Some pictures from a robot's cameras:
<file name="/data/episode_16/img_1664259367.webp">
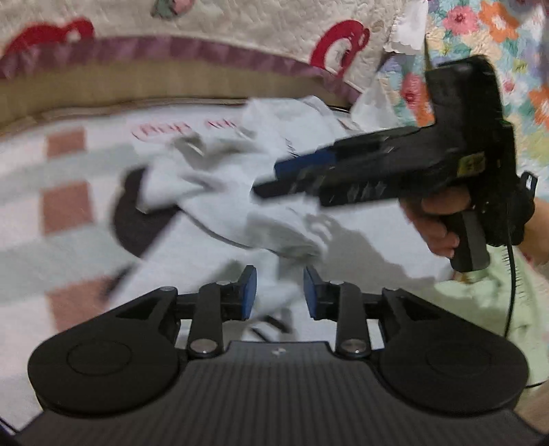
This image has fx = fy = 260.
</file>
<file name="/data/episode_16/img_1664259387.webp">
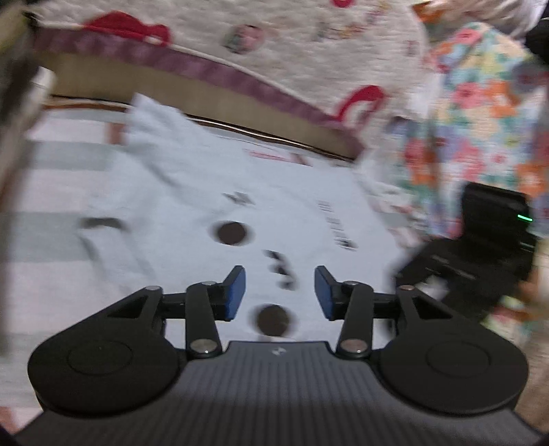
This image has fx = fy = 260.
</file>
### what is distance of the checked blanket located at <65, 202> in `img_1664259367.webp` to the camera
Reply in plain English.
From the lens, the checked blanket located at <65, 202> in `img_1664259367.webp` is about 8.1 inches away.

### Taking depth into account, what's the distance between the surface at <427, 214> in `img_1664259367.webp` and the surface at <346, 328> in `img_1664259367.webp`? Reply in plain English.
The surface at <427, 214> in `img_1664259367.webp` and the surface at <346, 328> in `img_1664259367.webp` sit about 5.2 inches from each other.

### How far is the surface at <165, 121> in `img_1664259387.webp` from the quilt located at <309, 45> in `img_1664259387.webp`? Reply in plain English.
The Euclidean distance from the surface at <165, 121> in `img_1664259387.webp` to the quilt located at <309, 45> in `img_1664259387.webp` measures 13.5 inches.

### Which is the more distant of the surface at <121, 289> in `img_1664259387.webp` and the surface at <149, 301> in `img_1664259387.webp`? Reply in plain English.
Seen from the camera, of the surface at <121, 289> in `img_1664259387.webp` and the surface at <149, 301> in `img_1664259387.webp` the further one is the surface at <121, 289> in `img_1664259387.webp`.

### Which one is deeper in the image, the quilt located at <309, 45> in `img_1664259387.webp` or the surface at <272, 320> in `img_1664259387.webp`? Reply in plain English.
Of the two, the surface at <272, 320> in `img_1664259387.webp` and the quilt located at <309, 45> in `img_1664259387.webp`, the farther is the quilt located at <309, 45> in `img_1664259387.webp`.

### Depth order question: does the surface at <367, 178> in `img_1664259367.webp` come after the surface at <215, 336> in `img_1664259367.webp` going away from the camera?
Yes.

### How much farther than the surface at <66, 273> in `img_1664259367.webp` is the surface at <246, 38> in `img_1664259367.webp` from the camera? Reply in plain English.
The surface at <246, 38> in `img_1664259367.webp` is farther from the camera than the surface at <66, 273> in `img_1664259367.webp` by 8.9 inches.

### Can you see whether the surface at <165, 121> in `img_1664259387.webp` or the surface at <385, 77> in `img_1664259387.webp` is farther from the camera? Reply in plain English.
When the surface at <165, 121> in `img_1664259387.webp` and the surface at <385, 77> in `img_1664259387.webp` are compared by camera distance, the farther is the surface at <385, 77> in `img_1664259387.webp`.

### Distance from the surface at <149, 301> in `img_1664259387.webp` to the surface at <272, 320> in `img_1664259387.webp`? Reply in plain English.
In the real scene, the surface at <272, 320> in `img_1664259387.webp` and the surface at <149, 301> in `img_1664259387.webp` are separated by 8.1 inches, point to point.

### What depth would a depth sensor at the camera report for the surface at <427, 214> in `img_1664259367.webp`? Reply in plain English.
The surface at <427, 214> in `img_1664259367.webp` lies at roughly 6.3 inches from the camera.

